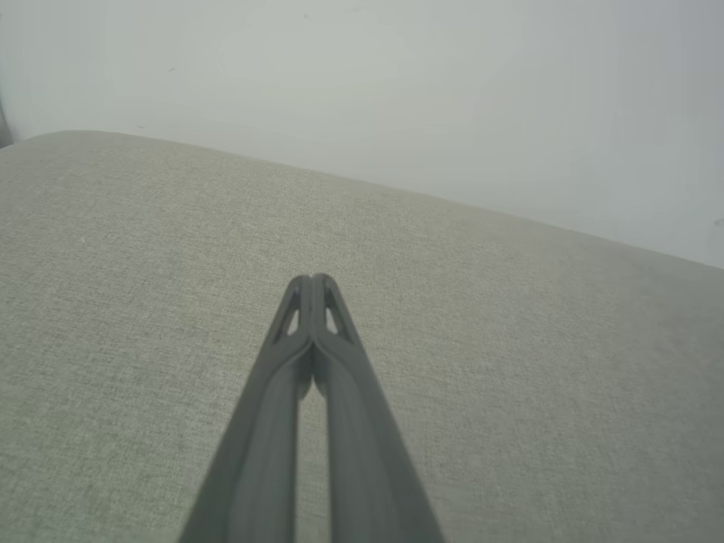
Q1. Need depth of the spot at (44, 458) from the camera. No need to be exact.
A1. The spot at (44, 458) sits 6in from the camera.

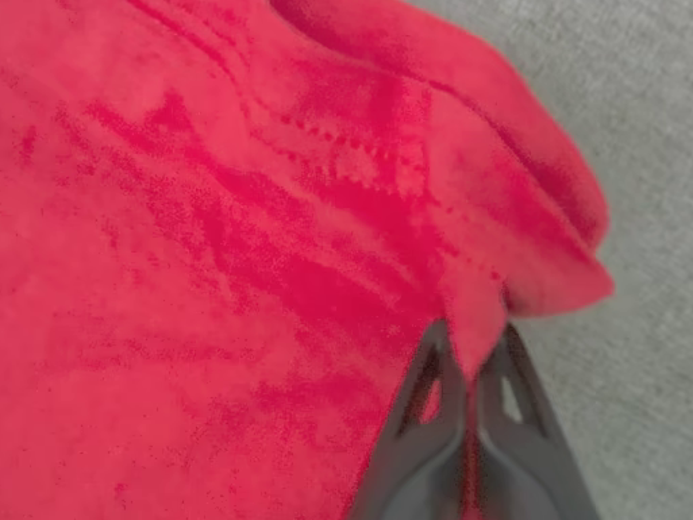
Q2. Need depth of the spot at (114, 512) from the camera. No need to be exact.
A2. The spot at (114, 512) sits 6in from the camera.

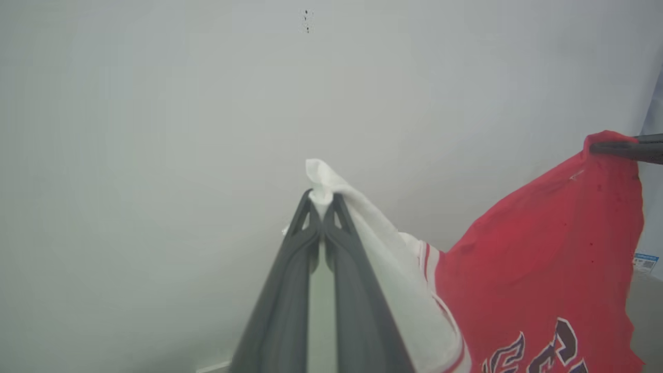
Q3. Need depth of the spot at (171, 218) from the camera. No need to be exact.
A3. The spot at (171, 218) sits 19in from the camera.

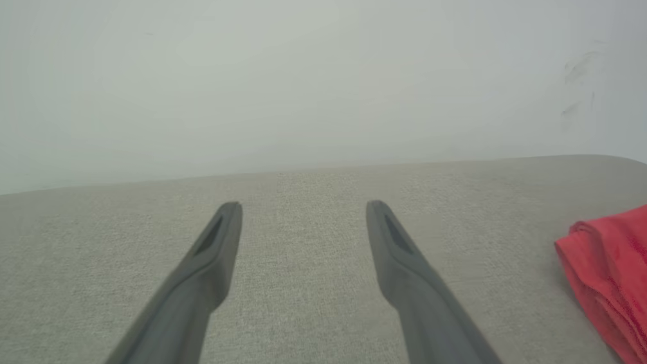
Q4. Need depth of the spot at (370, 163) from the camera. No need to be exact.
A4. The spot at (370, 163) sits 27in from the camera.

